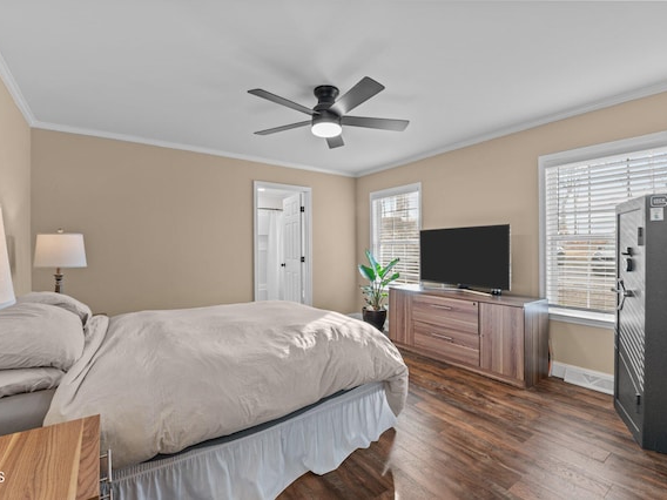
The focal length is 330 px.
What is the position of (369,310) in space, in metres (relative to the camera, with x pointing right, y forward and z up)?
(0.53, 4.81, -0.88)

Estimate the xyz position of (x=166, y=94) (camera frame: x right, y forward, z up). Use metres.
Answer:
(-1.37, 2.76, 1.28)

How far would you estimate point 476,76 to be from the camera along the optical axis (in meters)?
2.45

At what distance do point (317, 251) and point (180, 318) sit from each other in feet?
9.64

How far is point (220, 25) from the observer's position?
6.27 ft

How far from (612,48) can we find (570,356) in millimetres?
2516

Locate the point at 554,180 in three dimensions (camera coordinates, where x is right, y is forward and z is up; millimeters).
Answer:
(2187, 3203, 689)

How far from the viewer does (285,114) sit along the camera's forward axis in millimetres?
3128

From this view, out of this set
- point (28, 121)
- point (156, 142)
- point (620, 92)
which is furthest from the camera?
point (156, 142)

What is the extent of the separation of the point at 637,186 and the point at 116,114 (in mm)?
4658

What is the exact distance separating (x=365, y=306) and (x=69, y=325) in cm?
389

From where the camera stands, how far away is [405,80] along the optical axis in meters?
2.50

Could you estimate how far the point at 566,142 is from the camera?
10.1ft

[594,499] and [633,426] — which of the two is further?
[633,426]

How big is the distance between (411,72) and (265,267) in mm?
5111

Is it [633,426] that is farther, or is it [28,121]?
[28,121]

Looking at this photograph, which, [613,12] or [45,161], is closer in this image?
[613,12]

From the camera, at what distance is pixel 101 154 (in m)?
3.64

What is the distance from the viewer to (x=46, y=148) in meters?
3.41

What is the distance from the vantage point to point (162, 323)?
2224mm

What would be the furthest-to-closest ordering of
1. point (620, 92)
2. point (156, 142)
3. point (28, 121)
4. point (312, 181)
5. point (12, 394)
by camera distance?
1. point (312, 181)
2. point (156, 142)
3. point (28, 121)
4. point (620, 92)
5. point (12, 394)

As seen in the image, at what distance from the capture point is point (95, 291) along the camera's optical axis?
3.60 metres

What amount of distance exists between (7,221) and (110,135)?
147cm
